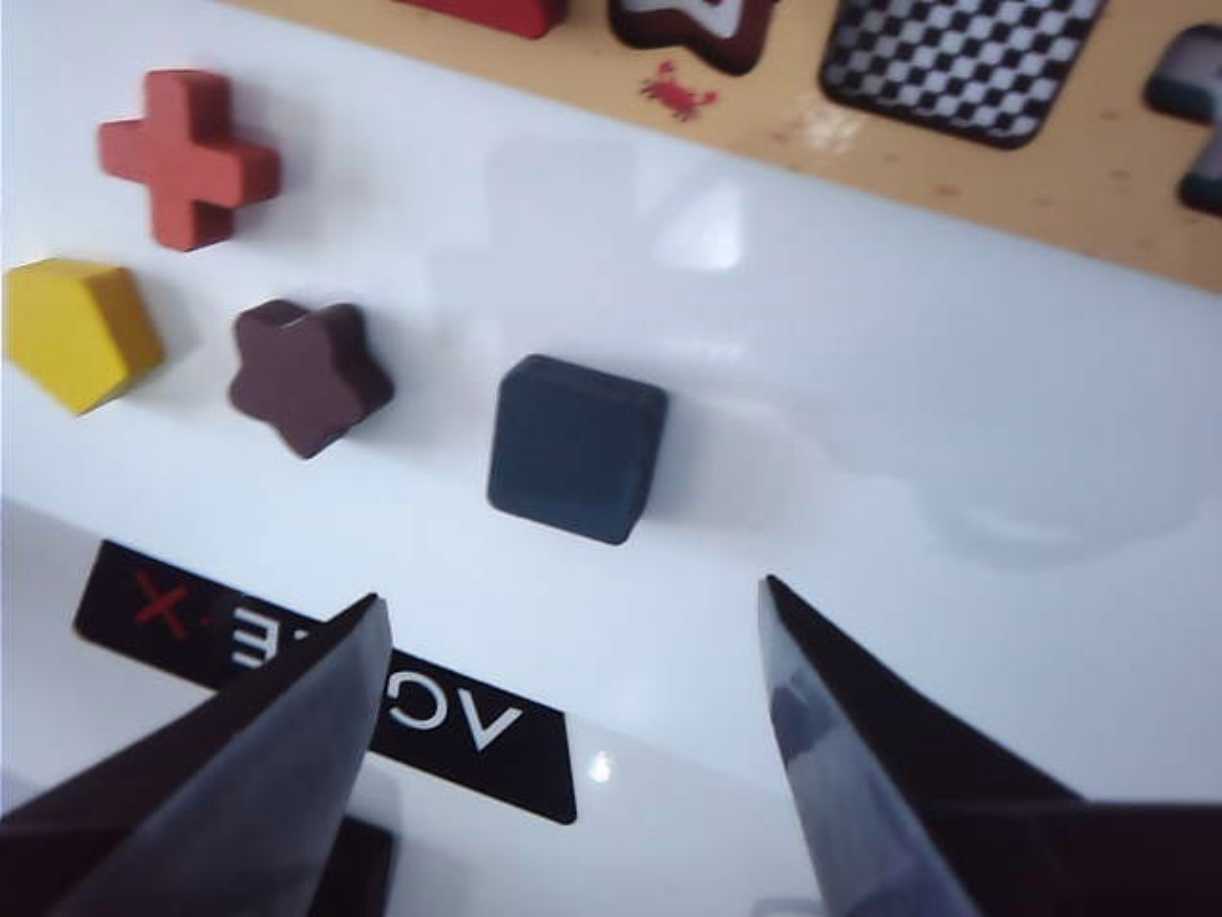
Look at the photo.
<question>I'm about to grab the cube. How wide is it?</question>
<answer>Around 3.3 centimetres.</answer>
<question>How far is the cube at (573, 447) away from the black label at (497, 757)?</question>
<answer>Around 16.1 centimetres.</answer>
